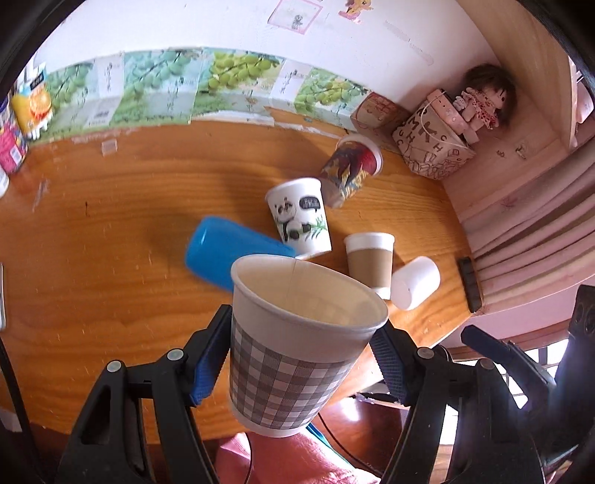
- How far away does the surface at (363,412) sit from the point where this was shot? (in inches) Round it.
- Roughly 40 in.
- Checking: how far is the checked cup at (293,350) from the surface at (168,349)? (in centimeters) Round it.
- Roughly 19 cm.
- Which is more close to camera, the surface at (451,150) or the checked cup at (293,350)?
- The checked cup at (293,350).
